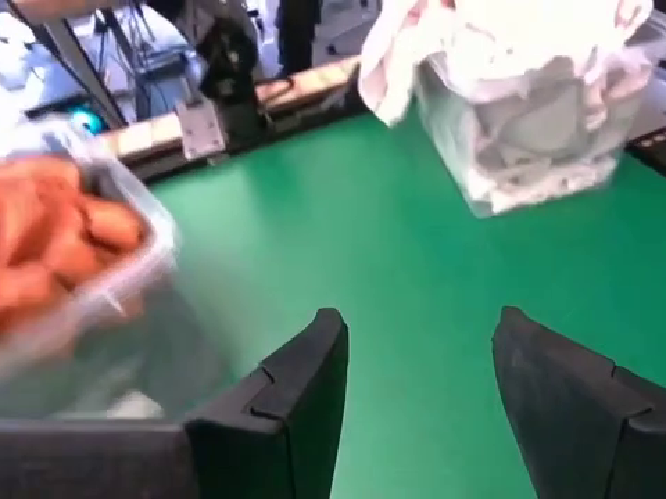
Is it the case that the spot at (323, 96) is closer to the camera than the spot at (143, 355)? No
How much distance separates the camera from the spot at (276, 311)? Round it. Around 40 cm
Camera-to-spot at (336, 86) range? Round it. Around 64 cm
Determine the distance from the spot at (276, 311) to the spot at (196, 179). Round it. Around 26 cm
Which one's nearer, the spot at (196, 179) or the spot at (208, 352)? The spot at (208, 352)
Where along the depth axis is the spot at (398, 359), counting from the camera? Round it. Around 34 cm
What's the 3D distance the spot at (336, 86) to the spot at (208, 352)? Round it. Around 44 cm
